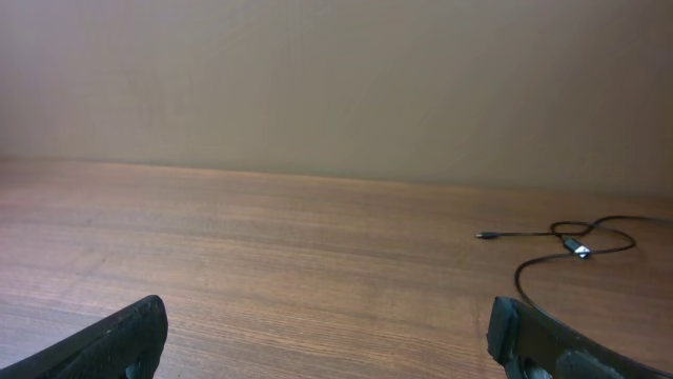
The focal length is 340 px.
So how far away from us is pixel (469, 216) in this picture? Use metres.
Pixel (469, 216) sits about 0.508 metres away.
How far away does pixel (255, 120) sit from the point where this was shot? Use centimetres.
The depth is 64.6 centimetres.
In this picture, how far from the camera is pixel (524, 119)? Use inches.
I'd estimate 21.7 inches.
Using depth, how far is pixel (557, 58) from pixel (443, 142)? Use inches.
8.1 inches or so.
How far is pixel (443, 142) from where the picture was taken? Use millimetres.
About 595 millimetres from the camera.
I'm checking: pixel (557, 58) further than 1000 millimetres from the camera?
No
